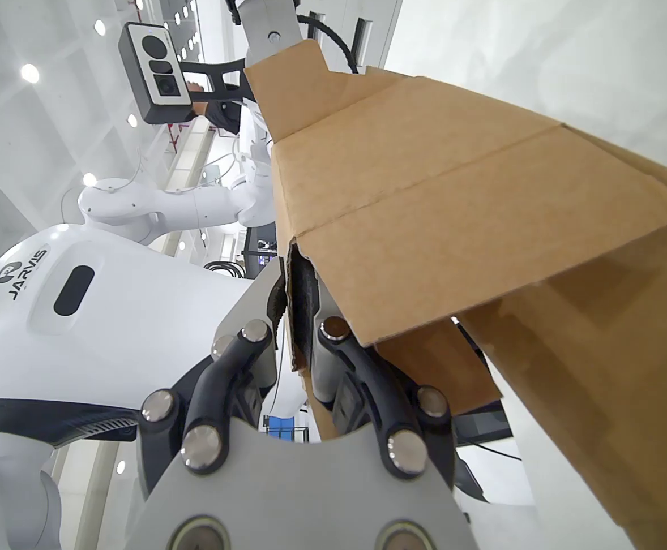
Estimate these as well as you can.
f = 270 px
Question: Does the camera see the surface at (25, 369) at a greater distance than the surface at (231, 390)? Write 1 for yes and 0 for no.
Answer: 1

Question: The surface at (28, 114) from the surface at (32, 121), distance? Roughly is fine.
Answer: around 9 cm

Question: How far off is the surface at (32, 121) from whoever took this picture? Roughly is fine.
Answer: around 273 cm

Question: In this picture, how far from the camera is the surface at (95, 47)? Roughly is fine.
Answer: around 352 cm

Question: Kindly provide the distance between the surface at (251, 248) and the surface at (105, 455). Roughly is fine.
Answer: around 475 cm

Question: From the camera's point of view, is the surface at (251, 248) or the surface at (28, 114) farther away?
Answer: the surface at (28, 114)

